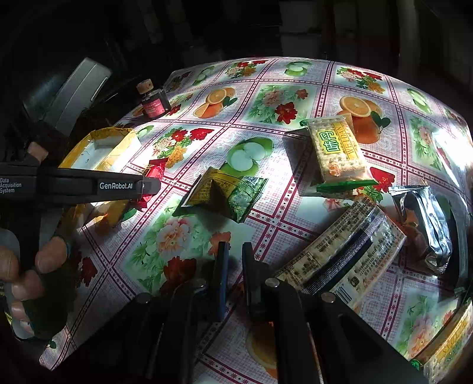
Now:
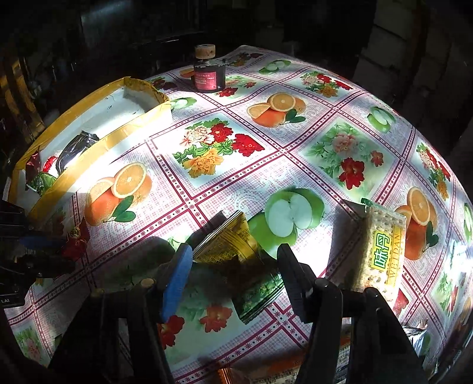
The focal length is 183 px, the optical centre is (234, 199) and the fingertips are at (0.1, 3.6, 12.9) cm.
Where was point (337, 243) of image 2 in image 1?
[293, 157]
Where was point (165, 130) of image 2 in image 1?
[138, 152]
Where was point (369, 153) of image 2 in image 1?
[294, 94]
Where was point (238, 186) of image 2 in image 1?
[202, 157]
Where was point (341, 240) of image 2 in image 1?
[296, 155]
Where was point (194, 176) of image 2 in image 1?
[170, 167]
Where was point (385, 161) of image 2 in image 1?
[309, 92]
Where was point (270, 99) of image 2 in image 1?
[207, 98]
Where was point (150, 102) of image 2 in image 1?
[118, 140]
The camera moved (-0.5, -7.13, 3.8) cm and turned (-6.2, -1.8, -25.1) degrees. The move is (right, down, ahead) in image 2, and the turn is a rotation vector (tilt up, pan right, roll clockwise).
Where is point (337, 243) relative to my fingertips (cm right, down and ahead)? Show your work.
Match in image 1: (293, 157)
Lens distortion: too large to triangulate
Depth ~ 14.1 cm
Right of the camera ~ 9.2 cm
Down from the camera ~ 3.9 cm
From the fingertips = (right, down, depth) - fingertips = (9.2, 3.9, 14.1) - (0.1, 3.6, 12.9) = (9.1, 0.3, 1.2) cm
Would the fingertips close on that exact spot? no
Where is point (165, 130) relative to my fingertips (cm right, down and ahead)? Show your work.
Match in image 1: (138, 152)
Lens distortion: too large to triangulate
Depth ~ 22.3 cm
Right of the camera ~ -9.4 cm
Down from the camera ~ -9.4 cm
From the fingertips = (right, down, depth) - fingertips = (-9.4, -9.4, 22.3) - (0.1, 3.6, 12.9) = (-9.5, -13.0, 9.4) cm
Would the fingertips close on that exact spot? no
